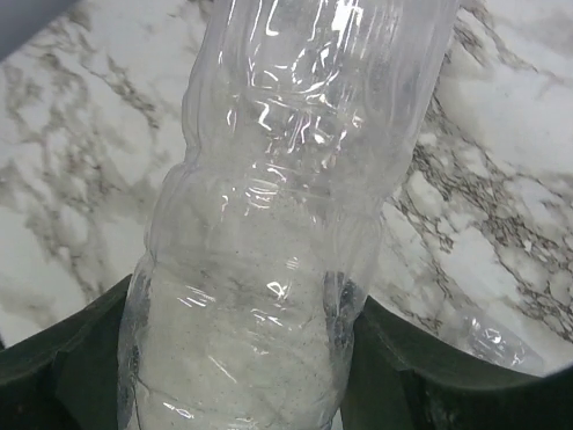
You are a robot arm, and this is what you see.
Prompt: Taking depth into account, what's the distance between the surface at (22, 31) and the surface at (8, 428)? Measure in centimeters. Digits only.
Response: 55.4

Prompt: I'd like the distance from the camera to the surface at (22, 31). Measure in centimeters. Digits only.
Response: 48.8

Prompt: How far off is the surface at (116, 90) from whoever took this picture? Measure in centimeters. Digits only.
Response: 43.6

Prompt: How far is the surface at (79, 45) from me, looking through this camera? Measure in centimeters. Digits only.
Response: 45.6

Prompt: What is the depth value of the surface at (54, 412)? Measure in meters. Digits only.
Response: 0.071

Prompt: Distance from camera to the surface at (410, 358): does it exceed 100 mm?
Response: No

